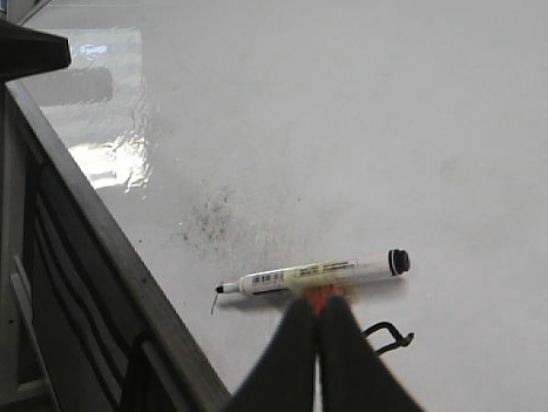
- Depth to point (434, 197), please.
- 14.4 in
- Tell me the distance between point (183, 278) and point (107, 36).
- 16.7 in
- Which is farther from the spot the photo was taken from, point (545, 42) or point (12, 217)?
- point (12, 217)
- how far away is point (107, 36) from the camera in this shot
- 29.2 in
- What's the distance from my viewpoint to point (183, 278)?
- 17.6 in
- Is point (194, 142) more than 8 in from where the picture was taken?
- yes
